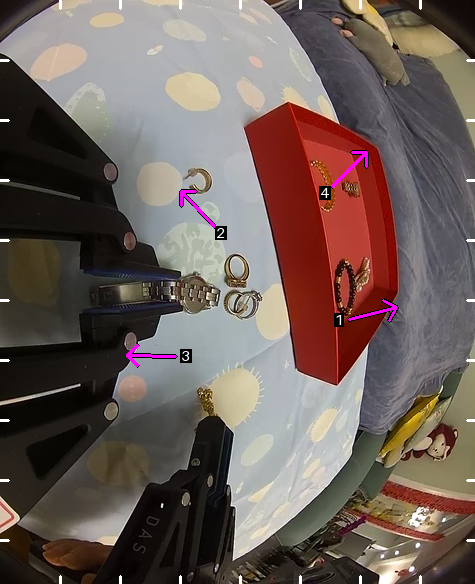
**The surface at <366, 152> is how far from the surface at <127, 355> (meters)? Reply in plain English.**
Going straight from the surface at <127, 355> to the surface at <366, 152> covers 0.386 metres.

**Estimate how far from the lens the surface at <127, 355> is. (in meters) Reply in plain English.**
The z-distance from the camera to the surface at <127, 355> is 0.076 metres.

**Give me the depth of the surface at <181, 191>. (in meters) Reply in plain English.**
The picture puts the surface at <181, 191> at a depth of 0.131 metres.

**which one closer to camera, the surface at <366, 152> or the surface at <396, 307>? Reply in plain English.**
Of the surface at <366, 152> and the surface at <396, 307>, the shallower in depth is the surface at <366, 152>.

